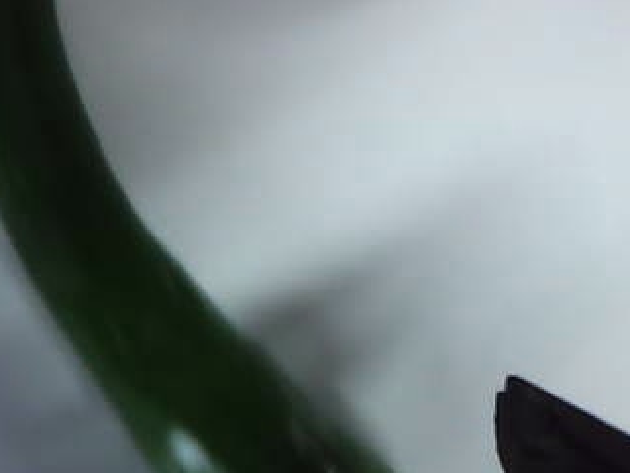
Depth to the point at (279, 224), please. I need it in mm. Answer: 190 mm
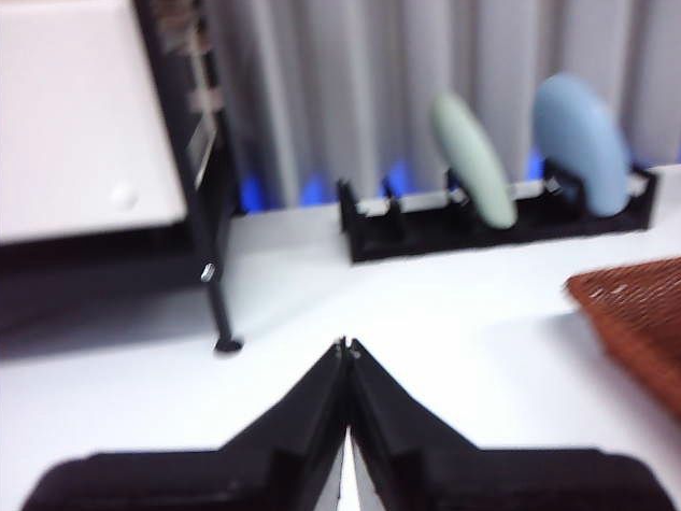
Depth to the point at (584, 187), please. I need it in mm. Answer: 605 mm
